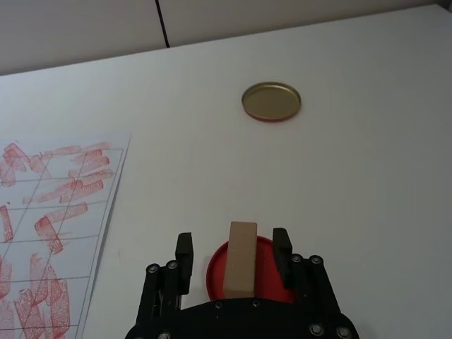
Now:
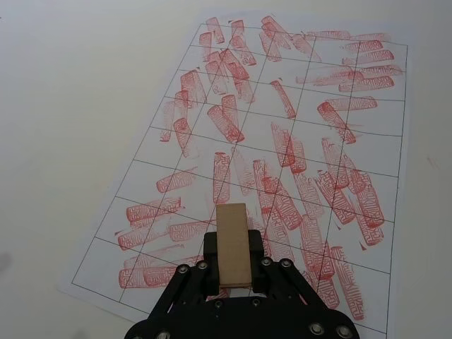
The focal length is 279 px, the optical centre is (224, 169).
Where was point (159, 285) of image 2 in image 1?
out of view
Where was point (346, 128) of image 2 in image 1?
[56, 239]
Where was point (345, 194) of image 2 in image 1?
[40, 309]
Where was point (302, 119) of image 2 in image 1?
[18, 239]
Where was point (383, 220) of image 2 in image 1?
[69, 326]
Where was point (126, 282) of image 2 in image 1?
out of view
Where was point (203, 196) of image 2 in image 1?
out of view
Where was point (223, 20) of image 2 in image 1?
out of view
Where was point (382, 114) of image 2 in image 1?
[90, 216]
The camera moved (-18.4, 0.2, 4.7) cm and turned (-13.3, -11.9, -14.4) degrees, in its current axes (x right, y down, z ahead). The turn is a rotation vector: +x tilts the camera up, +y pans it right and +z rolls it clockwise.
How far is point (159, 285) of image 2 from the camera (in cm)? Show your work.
In image 1: out of view, so can't triangulate
Depth ~ 18.0 cm
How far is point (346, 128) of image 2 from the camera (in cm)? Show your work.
In image 1: (56, 239)
Lens distortion: small
Corrected for the turn = (56, 239) rotated by (13.3, 11.9, 14.4) degrees = (126, 138)
Shift in x = 126 - 346 = -220 px
Pixels from centre = 126 - 224 = -98 px
Depth = (focal length * move right - pixels from centre * move ahead) / shift = (279 * (-18.4) - (-98) * 4.7) / (-220) = (-5133.6 - (-460.6)) / (-220) = -4673 / (-220) = 21.2 cm
